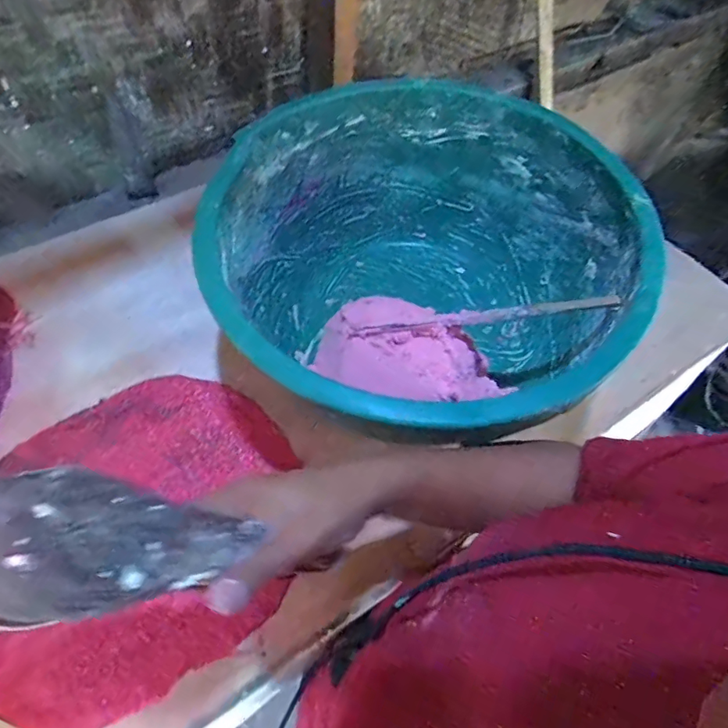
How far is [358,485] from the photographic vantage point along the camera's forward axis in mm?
330

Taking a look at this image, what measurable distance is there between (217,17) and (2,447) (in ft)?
2.349

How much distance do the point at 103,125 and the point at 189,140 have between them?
0.153m

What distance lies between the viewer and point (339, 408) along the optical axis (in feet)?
1.281

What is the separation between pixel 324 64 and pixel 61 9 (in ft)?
1.341

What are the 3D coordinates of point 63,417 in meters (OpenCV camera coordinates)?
(-0.349, 0.062, 0.593)

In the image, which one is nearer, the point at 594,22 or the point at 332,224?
the point at 332,224

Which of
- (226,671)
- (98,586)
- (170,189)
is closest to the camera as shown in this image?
(98,586)

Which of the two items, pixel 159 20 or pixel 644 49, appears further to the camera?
pixel 644 49

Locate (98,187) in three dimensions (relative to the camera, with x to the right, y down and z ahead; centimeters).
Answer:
(-46.3, -30.8, 89.3)

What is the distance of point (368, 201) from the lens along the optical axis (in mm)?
723

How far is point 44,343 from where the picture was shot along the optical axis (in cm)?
64.2

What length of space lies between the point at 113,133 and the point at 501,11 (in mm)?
820

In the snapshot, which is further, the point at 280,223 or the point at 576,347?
the point at 280,223

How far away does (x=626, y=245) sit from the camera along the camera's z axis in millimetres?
513

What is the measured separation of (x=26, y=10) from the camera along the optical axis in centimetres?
68.7

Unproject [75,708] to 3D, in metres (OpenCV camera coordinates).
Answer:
(-0.244, 0.291, 0.431)

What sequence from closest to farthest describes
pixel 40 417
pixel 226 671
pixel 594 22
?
pixel 226 671, pixel 40 417, pixel 594 22

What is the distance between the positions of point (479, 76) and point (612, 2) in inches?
13.99

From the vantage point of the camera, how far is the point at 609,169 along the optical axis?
0.527 m

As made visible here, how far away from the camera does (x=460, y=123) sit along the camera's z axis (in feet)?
2.064

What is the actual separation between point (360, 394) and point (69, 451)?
35.9cm

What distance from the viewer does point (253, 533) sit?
0.290 m
